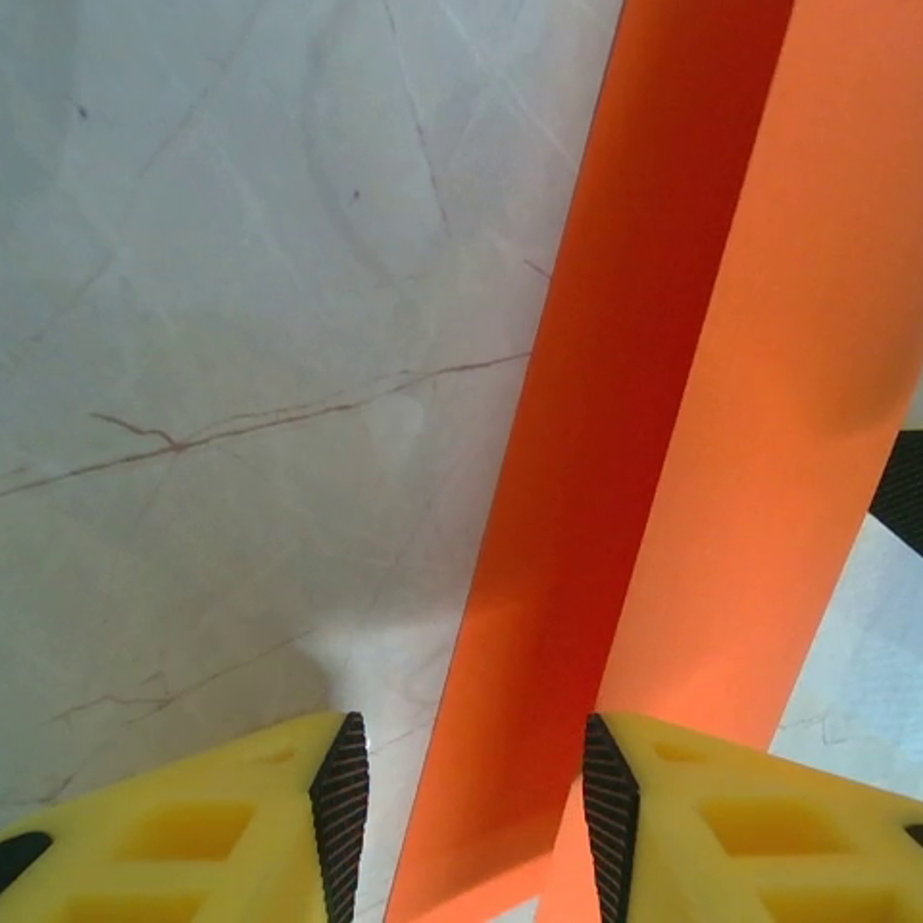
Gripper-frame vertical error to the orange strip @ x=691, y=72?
Up 7.5 cm
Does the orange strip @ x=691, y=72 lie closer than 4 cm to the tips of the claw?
Nope
